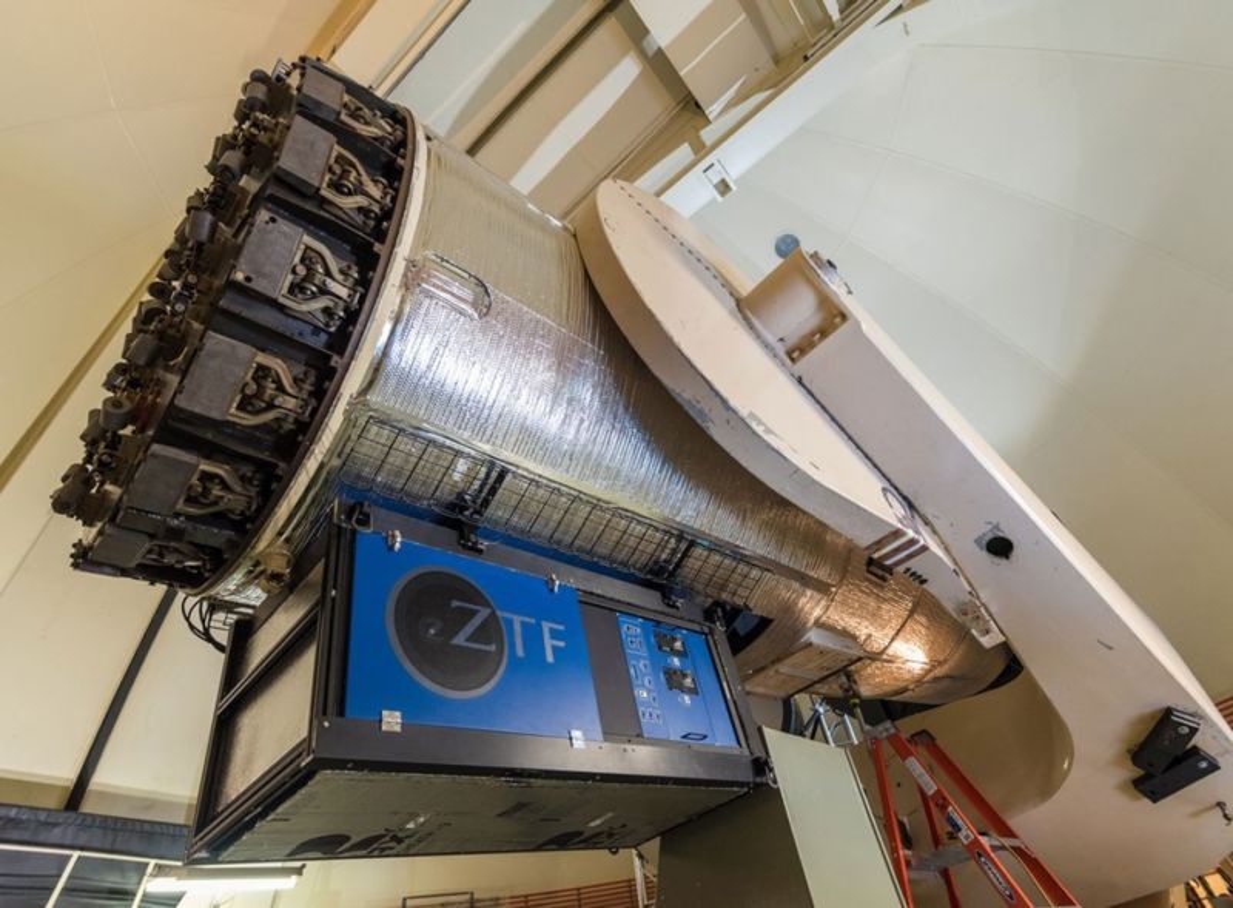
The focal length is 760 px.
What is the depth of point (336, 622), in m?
2.09
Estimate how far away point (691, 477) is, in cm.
283.0
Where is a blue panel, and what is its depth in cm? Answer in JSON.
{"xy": [464, 645], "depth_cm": 227.1}
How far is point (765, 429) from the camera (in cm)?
251.6
